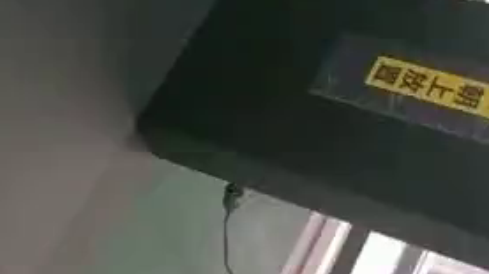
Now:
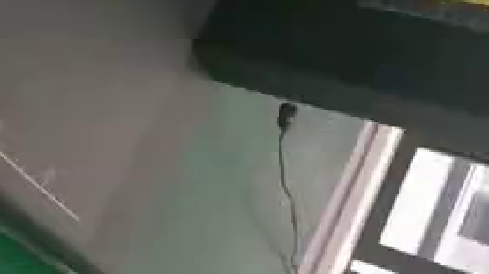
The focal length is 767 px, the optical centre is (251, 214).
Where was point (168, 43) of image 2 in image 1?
[109, 115]
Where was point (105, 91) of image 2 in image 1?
[37, 162]
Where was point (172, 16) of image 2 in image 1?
[116, 90]
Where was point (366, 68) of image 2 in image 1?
[312, 157]
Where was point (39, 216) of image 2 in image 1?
out of view
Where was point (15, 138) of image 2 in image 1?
out of view
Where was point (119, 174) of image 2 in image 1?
[47, 249]
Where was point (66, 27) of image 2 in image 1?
out of view
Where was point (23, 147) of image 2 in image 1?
out of view
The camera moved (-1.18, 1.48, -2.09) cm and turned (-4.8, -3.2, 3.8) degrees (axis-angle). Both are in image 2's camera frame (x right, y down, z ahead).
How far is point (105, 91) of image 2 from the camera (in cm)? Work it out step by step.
In image 1: (37, 162)
Lens distortion: small
Without the rotation = (37, 162) rotated by (4.8, 3.2, -3.8) degrees = (76, 111)
Parallax in x = 76 - 105 = -29 px
Pixels from centre = 76 - 251 = -175 px
Depth = (focal length * move right - pixels from centre * move ahead) / parallax = (767 * (-1.18) - (-175) * (-2.09)) / (-29) = (-905.06 - 365.75) / (-29) = -1270.81 / (-29) = 43.8 cm
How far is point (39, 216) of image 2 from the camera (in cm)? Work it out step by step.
In image 1: out of view, so can't triangulate
Depth by eye ≈ 42.0 cm
